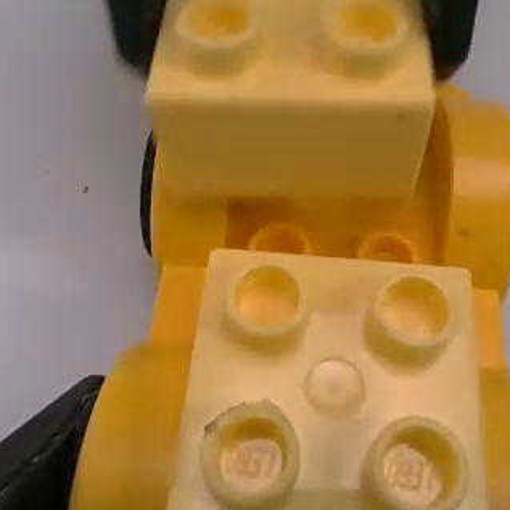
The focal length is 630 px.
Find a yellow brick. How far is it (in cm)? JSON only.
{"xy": [335, 349], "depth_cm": 6.8}
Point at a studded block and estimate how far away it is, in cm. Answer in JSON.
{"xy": [335, 393], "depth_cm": 6.6}
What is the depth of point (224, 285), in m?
0.07
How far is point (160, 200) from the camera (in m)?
0.09
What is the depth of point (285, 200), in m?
0.10
